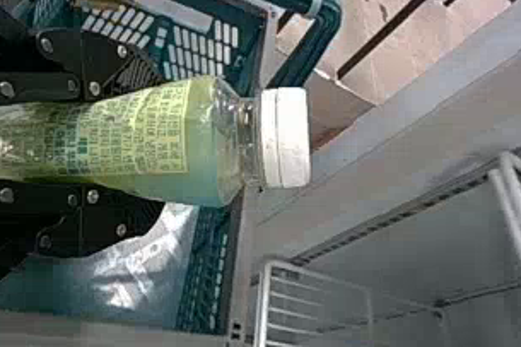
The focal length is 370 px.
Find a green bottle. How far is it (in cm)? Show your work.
Position in the image: (176, 142)
Edges: (142, 91), (142, 195)
Apparent size = 195 - 91 = 104 px
Actual size ≈ 4.1 cm
Distance from the camera = focal length × actual size / apparent size = 370 × 4.1 / 104 = 14.6 cm
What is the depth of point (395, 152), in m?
0.280
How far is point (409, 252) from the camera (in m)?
0.421
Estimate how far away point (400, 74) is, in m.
1.553
